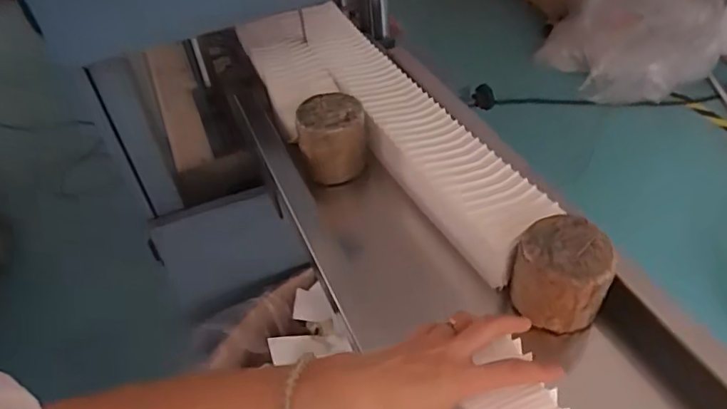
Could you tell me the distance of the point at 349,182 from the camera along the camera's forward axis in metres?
0.80

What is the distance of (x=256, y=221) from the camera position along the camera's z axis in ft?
3.29

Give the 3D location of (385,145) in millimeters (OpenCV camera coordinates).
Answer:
(30, -82, 751)

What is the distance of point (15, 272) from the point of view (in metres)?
1.99

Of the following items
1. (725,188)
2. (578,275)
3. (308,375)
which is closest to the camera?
(308,375)

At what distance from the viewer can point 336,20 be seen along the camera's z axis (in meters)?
0.98

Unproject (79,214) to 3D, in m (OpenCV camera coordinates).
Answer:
(-1.087, 0.037, 2.072)

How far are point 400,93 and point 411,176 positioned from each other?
0.16 metres

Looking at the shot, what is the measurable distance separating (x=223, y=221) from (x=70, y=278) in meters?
1.39

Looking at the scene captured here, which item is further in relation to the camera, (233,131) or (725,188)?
(725,188)

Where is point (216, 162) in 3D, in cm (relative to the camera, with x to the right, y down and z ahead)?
(-29.7, -8.5, 109.1)

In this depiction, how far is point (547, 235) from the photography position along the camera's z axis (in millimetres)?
557

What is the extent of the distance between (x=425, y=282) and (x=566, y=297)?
0.36 m

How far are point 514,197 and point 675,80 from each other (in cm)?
225.7

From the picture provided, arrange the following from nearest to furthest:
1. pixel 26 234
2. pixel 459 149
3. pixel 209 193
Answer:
1. pixel 459 149
2. pixel 209 193
3. pixel 26 234

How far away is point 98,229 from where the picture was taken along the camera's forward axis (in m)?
2.10

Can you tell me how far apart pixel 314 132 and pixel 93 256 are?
67.75 inches

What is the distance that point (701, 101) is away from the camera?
244.6 centimetres

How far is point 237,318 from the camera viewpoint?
1.02m

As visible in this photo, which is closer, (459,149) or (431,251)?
(459,149)

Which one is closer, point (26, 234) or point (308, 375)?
point (308, 375)

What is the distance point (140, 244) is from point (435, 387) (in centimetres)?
195.8

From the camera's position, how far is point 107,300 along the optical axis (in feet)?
6.49
